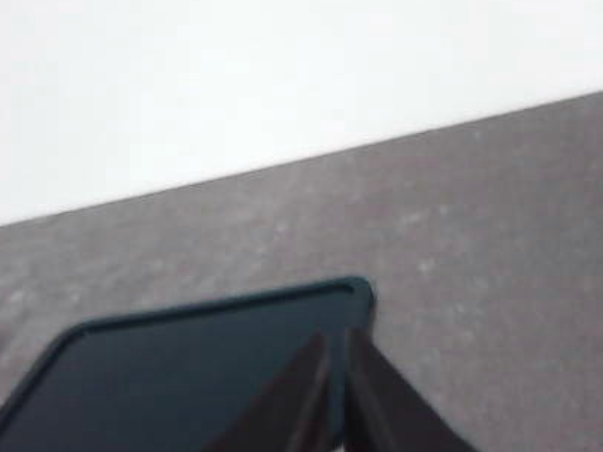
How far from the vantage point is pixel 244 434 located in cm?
8.7

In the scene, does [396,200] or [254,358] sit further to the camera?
[396,200]

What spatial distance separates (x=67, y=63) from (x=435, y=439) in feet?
2.520

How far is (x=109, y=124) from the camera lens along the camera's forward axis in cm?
79.7

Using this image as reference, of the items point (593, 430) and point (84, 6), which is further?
point (84, 6)

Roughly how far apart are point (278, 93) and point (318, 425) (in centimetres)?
66.4

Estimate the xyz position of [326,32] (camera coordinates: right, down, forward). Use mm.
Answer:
(26, -205, 699)

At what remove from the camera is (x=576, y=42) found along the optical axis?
2.173 feet

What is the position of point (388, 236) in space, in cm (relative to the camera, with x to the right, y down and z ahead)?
(7.2, 0.9, 55.5)

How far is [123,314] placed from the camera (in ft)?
1.854

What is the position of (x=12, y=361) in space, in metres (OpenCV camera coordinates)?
(-0.234, 0.110, 0.567)

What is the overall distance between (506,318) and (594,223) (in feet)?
0.391

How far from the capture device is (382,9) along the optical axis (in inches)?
26.71

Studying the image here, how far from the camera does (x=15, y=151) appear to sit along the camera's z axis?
2.743 feet

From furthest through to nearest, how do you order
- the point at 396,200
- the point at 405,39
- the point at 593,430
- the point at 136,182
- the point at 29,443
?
the point at 136,182 → the point at 405,39 → the point at 396,200 → the point at 29,443 → the point at 593,430

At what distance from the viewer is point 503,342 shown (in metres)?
0.401

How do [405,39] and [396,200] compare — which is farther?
[405,39]

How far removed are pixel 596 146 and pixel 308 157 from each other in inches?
12.52

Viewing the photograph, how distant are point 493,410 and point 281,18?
482 mm

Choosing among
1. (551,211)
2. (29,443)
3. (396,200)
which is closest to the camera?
(29,443)

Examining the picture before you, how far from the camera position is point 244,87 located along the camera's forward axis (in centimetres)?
74.5

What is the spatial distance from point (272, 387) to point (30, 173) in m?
0.822

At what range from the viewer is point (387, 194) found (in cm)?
62.5
